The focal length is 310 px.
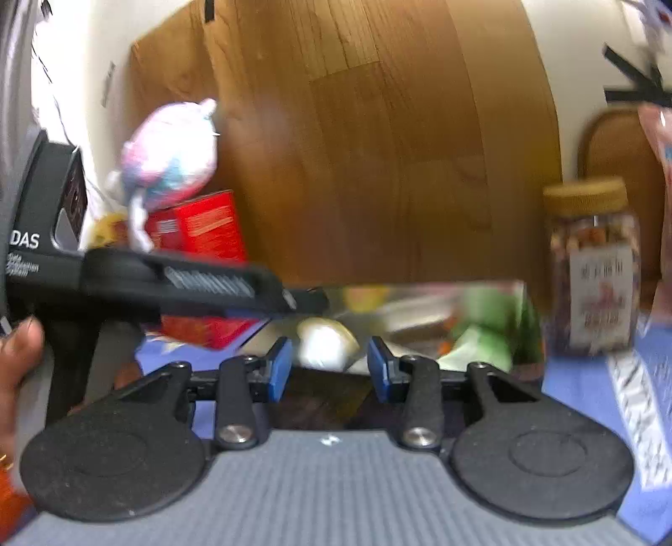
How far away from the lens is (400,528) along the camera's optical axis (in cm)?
3.3

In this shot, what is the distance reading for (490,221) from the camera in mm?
313

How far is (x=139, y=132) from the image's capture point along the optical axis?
32.8 cm

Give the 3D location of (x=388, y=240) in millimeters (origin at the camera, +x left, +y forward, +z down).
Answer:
(-75, 376, -35)

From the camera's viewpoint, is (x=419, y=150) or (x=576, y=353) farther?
(x=419, y=150)

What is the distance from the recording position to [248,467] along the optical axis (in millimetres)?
47

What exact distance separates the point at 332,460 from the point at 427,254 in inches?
13.34

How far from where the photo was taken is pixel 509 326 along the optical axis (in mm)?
238

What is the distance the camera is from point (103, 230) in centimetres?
45.0

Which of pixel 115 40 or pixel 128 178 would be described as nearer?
pixel 128 178

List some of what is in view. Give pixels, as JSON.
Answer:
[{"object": "jelly cup", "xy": [326, 345]}]

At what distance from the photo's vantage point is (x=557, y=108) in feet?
0.748

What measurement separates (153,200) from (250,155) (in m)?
0.147

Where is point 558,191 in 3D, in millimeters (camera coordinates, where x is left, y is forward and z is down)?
(-209, 220, -71)

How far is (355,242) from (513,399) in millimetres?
335

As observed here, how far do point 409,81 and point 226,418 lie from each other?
337 millimetres

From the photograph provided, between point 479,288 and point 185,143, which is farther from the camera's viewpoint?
point 185,143

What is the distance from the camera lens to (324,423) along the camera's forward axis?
0.643 ft
